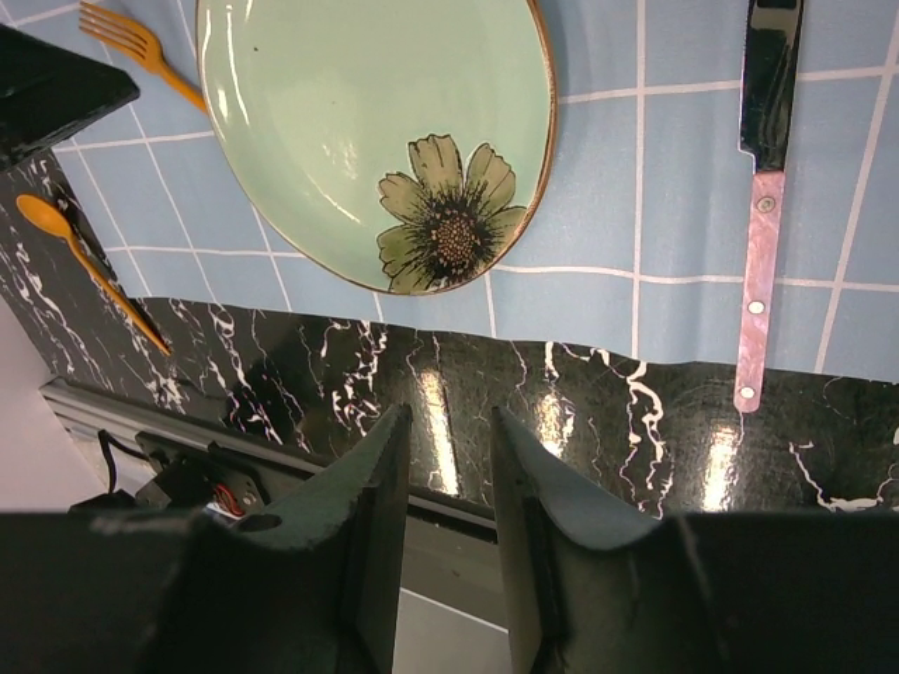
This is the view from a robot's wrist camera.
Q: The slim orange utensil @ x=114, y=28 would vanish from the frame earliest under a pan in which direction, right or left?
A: Right.
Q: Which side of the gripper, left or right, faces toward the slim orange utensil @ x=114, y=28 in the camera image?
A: Left.
